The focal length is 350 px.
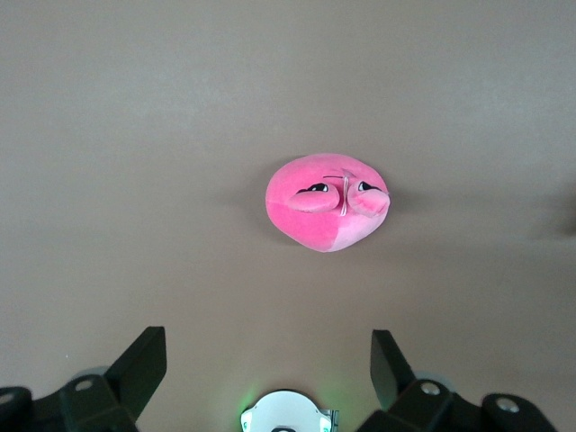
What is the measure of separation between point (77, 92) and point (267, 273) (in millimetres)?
443

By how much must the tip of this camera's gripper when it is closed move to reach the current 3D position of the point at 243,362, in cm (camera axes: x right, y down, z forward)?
(-8.1, 21.4, 50.9)

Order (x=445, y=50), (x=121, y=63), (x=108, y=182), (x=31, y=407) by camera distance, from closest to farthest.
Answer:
(x=31, y=407)
(x=445, y=50)
(x=121, y=63)
(x=108, y=182)

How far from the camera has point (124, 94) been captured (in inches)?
22.49

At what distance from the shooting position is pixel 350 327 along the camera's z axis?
2.103ft

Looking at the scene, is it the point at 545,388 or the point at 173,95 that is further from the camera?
the point at 545,388

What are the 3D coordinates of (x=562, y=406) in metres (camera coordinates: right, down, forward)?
(0.506, 0.348, 0.648)

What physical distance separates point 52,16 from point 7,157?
0.829ft

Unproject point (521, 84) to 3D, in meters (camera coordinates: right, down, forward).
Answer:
(0.353, -0.207, 0.528)

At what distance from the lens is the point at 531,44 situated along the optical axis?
514mm

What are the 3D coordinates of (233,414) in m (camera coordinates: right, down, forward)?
(-0.116, 0.396, 0.704)

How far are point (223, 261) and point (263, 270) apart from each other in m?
0.073

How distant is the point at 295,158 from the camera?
1.897 ft

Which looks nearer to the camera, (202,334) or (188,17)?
(188,17)

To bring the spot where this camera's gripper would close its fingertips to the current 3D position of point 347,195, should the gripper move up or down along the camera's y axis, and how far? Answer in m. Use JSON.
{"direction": "up", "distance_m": 0.092}

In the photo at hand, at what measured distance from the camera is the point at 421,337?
63.6 centimetres

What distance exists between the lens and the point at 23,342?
2.289 feet

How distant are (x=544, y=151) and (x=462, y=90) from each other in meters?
0.166

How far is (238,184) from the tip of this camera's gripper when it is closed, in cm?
45.4

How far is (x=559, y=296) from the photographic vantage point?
1.971 feet

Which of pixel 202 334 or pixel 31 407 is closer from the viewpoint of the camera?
pixel 31 407

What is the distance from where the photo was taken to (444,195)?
0.575 m

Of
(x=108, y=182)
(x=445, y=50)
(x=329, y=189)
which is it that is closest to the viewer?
(x=329, y=189)

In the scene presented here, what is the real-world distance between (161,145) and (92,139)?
0.122 m

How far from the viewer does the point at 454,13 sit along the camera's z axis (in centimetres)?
51.2

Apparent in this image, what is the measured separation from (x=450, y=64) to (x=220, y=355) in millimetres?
646

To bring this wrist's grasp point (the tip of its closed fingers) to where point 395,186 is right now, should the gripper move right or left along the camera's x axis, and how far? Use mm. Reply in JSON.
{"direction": "right", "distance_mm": 184}
